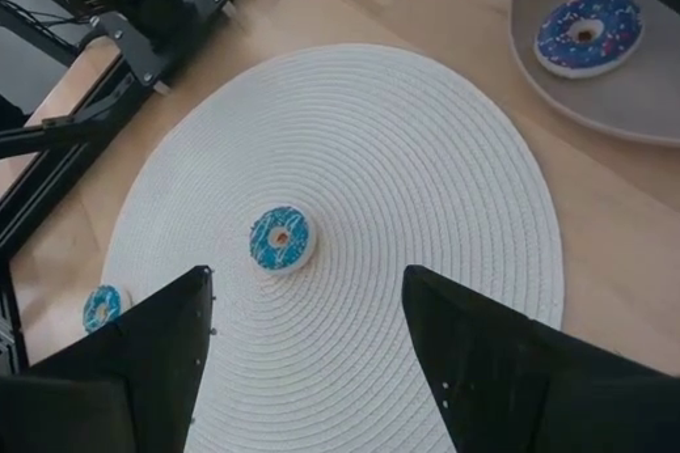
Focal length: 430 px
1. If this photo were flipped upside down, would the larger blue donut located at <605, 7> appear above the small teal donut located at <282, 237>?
no
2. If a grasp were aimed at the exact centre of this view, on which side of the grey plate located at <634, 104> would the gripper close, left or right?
left
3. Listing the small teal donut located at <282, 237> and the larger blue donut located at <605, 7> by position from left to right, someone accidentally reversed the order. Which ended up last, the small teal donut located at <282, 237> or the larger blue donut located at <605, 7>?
the small teal donut
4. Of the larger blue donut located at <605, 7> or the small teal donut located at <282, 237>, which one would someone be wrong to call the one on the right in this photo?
the small teal donut
